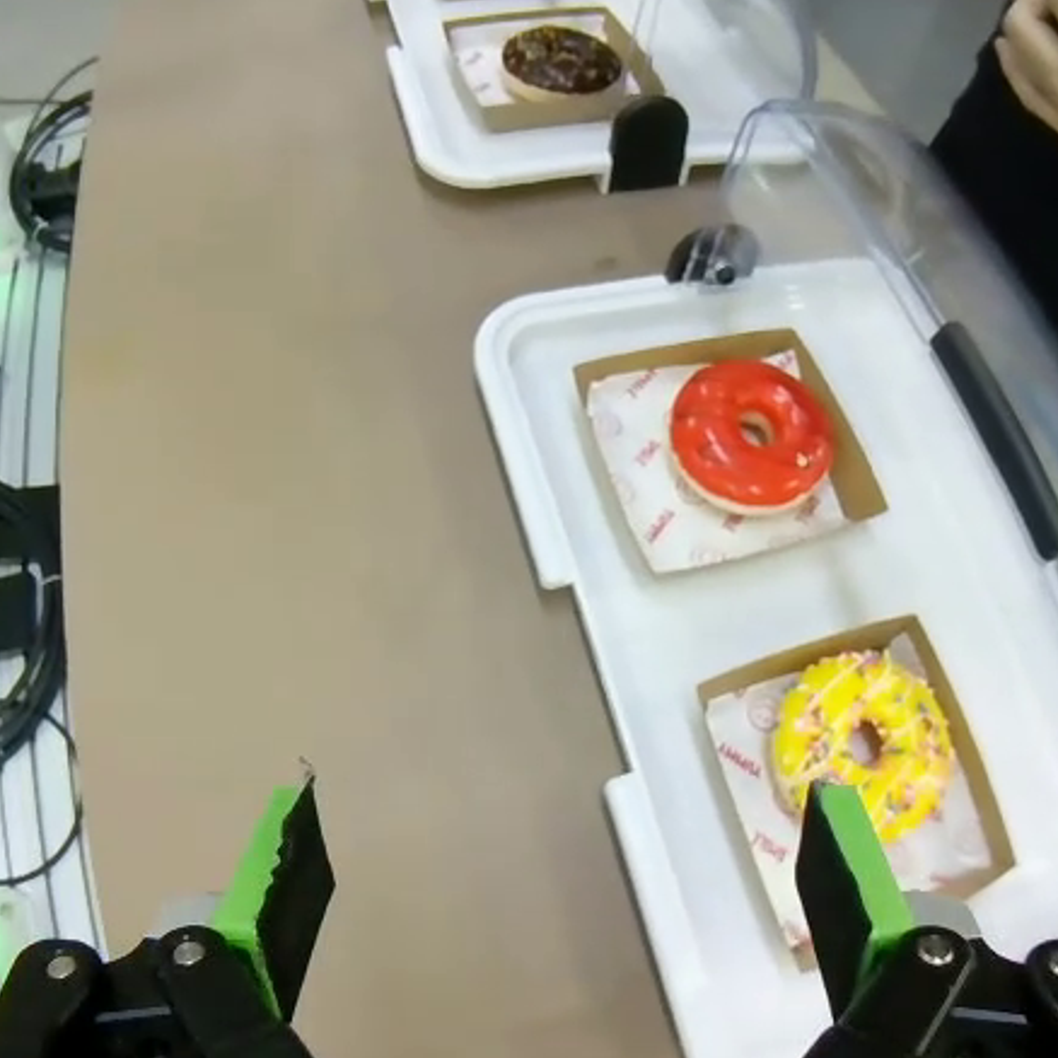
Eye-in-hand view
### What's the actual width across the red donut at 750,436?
Approximately 8.9cm

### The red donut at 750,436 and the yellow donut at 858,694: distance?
Approximately 15.8cm

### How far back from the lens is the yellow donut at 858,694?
Approximately 39.7cm

